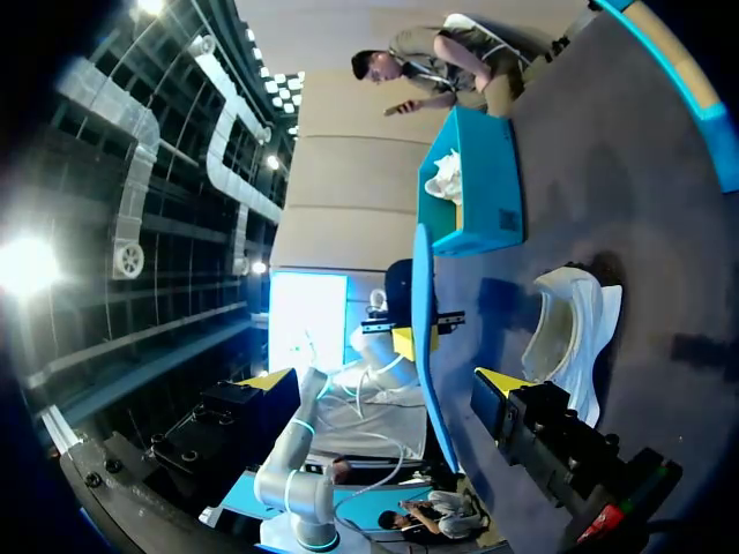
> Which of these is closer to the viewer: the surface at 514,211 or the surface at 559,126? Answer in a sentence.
The surface at 559,126 sits closer.
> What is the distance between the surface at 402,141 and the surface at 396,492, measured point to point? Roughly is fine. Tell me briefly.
~3.8 m
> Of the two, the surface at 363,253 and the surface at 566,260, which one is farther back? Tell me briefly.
The surface at 363,253, I'd say.
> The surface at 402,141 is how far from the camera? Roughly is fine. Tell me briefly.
Depth: 2.3 m.
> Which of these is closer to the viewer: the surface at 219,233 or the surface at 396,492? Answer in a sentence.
The surface at 396,492 is closer to the camera.
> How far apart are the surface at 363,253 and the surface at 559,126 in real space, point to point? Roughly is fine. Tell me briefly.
About 1.9 m.
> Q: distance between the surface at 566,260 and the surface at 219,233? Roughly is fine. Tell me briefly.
Around 6.0 m, point to point.
